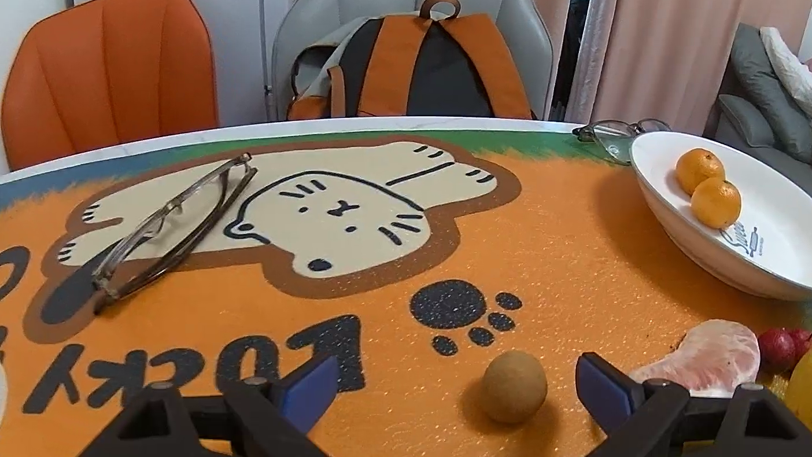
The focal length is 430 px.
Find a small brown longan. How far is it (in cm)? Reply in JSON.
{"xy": [515, 387], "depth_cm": 15.0}
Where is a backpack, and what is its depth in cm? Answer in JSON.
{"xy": [417, 62], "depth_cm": 58.8}
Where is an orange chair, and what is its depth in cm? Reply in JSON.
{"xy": [110, 67], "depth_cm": 58.1}
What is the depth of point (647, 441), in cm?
7.0
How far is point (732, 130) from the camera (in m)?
1.650
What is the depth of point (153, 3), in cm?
57.5
